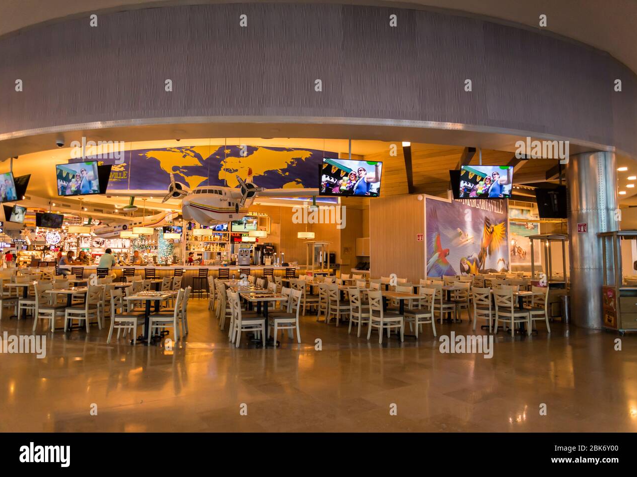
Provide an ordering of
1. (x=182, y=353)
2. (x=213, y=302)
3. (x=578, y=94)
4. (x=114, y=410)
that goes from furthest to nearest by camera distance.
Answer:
(x=213, y=302) > (x=578, y=94) > (x=182, y=353) > (x=114, y=410)

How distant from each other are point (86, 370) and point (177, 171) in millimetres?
8650

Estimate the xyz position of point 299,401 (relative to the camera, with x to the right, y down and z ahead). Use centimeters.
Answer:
(-17, 149, 359)

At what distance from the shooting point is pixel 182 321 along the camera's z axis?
6827 mm

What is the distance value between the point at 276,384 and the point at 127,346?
2942 millimetres

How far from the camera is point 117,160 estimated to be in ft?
37.7

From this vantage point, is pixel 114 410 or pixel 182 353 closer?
pixel 114 410

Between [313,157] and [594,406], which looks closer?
[594,406]

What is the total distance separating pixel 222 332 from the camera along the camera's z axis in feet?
23.2

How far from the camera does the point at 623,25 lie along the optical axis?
6263mm

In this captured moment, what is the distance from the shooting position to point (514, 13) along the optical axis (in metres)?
6.05

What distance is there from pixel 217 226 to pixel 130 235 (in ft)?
12.8

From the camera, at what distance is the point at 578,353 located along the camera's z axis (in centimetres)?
547

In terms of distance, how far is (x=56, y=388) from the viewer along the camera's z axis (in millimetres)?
3933

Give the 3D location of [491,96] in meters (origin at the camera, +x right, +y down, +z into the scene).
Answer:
(2.68, -2.21, 6.13)

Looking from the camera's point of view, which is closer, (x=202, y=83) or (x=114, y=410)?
(x=114, y=410)

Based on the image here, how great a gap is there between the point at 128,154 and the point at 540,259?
18781 mm

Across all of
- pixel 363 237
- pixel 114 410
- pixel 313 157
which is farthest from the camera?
pixel 363 237

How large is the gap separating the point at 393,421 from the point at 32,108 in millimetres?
7026

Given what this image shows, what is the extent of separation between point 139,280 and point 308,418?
683 centimetres

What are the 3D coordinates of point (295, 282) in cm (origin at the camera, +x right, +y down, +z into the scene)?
(-54, 104, 929)

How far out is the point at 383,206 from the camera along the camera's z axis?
39.0 feet
